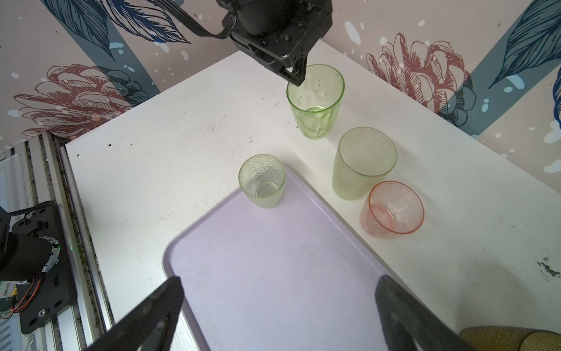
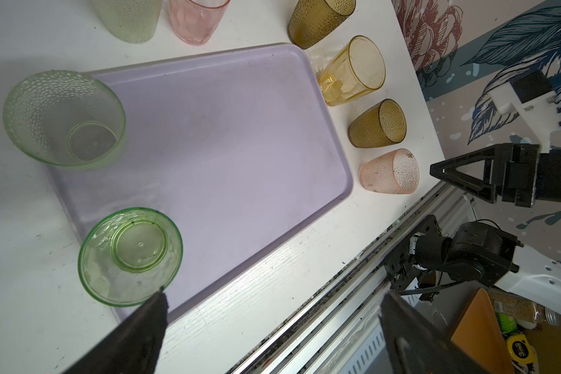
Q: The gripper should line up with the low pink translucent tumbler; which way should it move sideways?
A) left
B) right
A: A) left
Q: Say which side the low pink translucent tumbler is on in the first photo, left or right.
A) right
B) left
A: A) right
